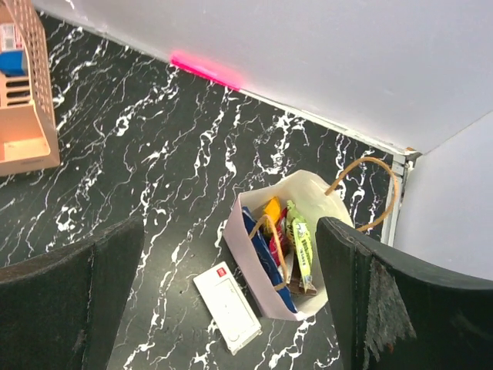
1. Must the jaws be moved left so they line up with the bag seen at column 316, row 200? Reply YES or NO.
NO.
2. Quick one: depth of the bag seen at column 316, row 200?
About 387 mm.
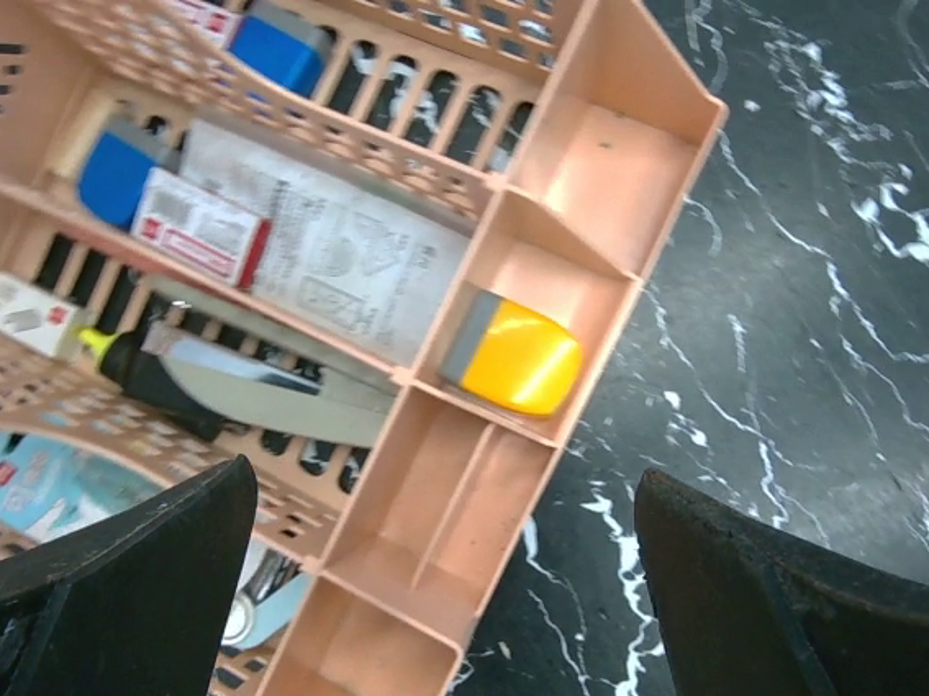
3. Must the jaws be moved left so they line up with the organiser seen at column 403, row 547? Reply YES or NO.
YES.
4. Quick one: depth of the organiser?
About 314 mm.
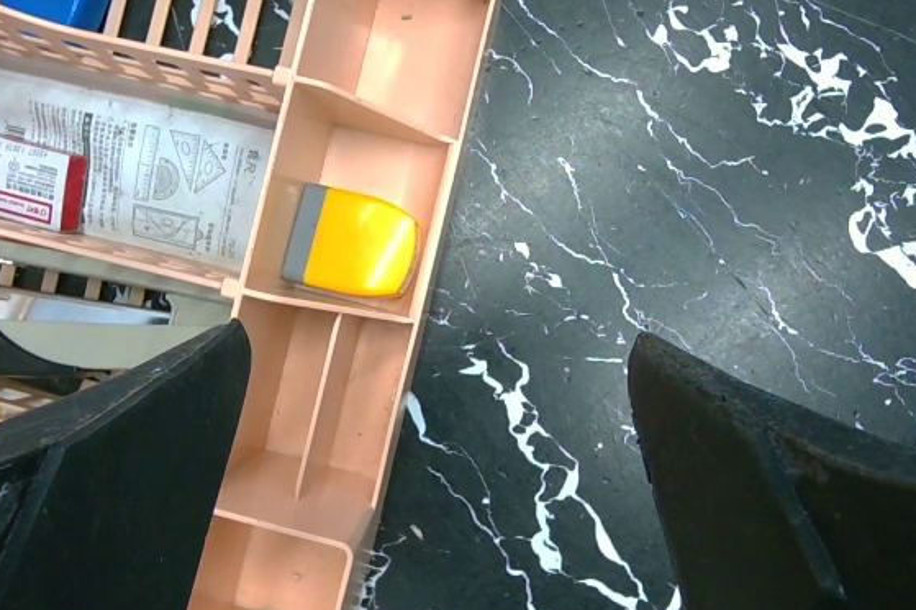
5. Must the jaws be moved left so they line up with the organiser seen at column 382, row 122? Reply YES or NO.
YES.
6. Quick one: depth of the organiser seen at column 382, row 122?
About 267 mm.
